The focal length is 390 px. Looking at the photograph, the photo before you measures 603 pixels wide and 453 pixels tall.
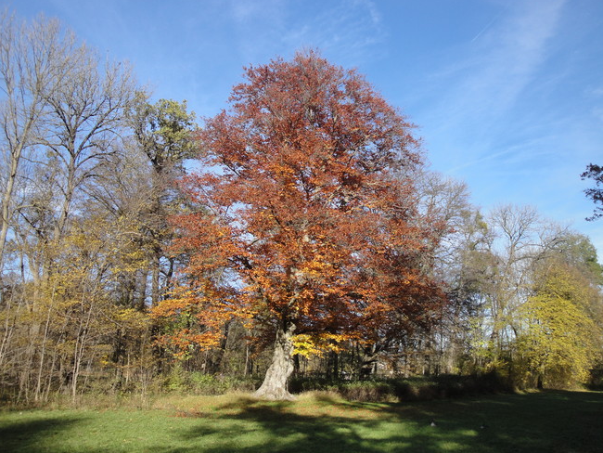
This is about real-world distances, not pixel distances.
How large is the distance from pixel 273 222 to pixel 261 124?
4536 millimetres

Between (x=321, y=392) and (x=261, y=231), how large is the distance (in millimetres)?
6739

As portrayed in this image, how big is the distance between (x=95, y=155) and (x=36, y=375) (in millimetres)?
10236

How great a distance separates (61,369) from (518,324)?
87.7ft

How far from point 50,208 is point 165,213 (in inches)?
206

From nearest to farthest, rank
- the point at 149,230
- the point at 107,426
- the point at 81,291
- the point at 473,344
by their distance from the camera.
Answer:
the point at 107,426 < the point at 81,291 < the point at 149,230 < the point at 473,344

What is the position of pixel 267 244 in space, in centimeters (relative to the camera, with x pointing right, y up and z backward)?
(-120, -64, -1398)

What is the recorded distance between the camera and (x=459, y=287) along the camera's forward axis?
2553 centimetres

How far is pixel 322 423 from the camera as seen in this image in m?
10.3

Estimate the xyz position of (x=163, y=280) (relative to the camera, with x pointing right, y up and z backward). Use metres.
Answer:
(-7.56, -2.98, -21.53)

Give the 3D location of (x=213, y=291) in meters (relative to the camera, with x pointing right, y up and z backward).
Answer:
(-3.20, -2.36, -14.35)

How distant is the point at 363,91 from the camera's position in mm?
16719

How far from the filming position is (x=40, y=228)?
19.2 meters

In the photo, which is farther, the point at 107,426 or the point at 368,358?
the point at 368,358

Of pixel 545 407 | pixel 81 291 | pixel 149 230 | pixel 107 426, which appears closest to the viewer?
pixel 107 426

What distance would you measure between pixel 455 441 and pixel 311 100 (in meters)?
12.4

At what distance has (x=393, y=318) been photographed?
1904 cm

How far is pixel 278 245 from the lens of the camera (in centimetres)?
1311

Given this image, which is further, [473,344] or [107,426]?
[473,344]

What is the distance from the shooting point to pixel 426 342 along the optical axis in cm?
2407

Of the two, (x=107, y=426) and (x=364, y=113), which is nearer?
(x=107, y=426)

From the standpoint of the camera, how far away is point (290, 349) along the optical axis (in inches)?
573

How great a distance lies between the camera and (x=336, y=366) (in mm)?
22186
